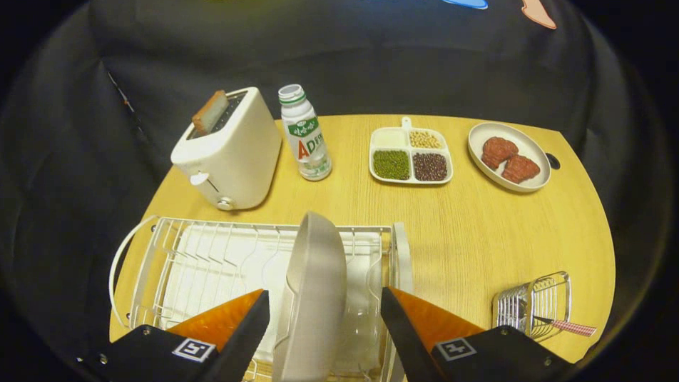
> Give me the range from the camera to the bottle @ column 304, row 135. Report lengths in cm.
roughly 33.9 cm
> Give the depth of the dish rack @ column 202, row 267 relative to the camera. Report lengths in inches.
roughly 12.9 in
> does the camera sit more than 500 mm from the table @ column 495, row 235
no
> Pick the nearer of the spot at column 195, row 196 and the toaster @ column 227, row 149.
the toaster @ column 227, row 149
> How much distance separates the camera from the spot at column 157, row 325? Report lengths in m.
roughly 0.243 m
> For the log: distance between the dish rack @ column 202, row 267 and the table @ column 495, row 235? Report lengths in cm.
roughly 49.5 cm
